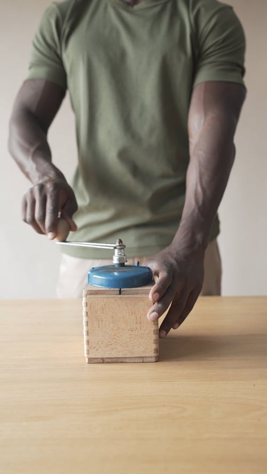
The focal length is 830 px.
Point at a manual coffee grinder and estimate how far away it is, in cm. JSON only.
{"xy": [117, 310], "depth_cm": 128.0}
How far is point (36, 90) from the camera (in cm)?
185.8
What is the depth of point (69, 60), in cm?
183.7
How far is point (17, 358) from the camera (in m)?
1.33
